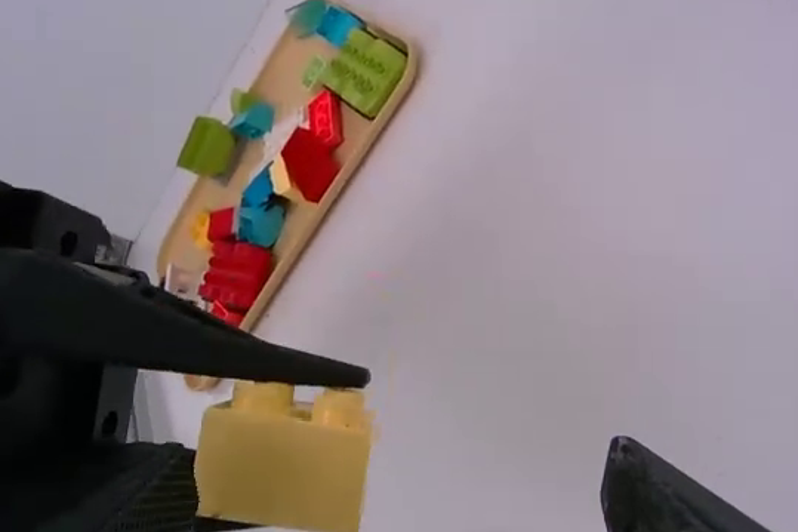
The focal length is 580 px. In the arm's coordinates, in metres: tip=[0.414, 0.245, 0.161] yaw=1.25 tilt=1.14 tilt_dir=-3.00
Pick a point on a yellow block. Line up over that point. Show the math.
Yellow block: pixel (280, 467)
Going straight down, the gripper lands at: (764, 528)
Error right in the image ≈ -0.028 m
Error up in the image ≈ 0.004 m
Image right, in the arm's axes = (cos(yaw), sin(yaw)) = (cos(1.25), sin(1.25)) = (0.315, 0.949)
Image up, in the arm's axes = (-sin(yaw), cos(yaw)) = (-0.949, 0.315)
Move = error right · image right + error up · image up = -0.028 · (0.315, 0.949) + 0.004 · (-0.949, 0.315) = (-0.013, -0.025) m
Target = tip + move = (0.414, 0.245) + (-0.013, -0.025) = (0.401, 0.220) m
Distance to move = √((-0.013)² + (-0.025)²) = 0.028 m
Lined up already (within 0.02 m)? 0.028 ≥ 0.02, so no
